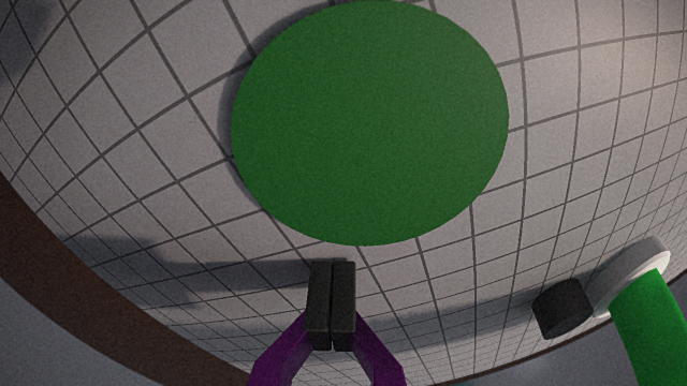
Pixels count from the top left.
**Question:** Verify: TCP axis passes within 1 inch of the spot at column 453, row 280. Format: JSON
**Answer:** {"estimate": false}

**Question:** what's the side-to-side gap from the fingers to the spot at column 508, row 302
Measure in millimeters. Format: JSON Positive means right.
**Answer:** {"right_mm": 114}

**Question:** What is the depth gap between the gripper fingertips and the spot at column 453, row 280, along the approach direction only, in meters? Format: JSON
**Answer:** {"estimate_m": 0.006}

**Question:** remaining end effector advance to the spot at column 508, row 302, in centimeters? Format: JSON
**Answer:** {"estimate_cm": 0.9}

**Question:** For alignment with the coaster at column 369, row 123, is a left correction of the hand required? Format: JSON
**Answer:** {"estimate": false}

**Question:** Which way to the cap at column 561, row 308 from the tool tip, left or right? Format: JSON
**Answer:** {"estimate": "right"}

